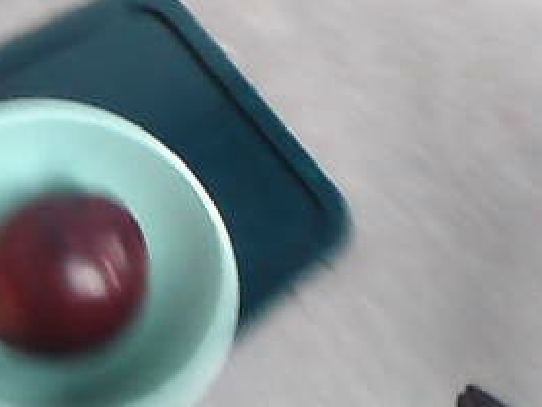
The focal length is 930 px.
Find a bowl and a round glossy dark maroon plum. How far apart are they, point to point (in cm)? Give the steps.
Bowl: pixel (5, 153), depth ~ 35.0 cm
Round glossy dark maroon plum: pixel (64, 266), depth ~ 33.2 cm
Offset in the image plane ~ 4.8 cm
Depth offset = 35.0 - 33.2 = 1.8 cm
Straight-line distance = sqrt(offset in the image plane**2 + depth offset**2) = sqrt(4.8**2 + 1.8**2) = 5.1 cm
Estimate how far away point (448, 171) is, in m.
0.484
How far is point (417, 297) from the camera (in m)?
0.442
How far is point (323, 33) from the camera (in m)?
0.496
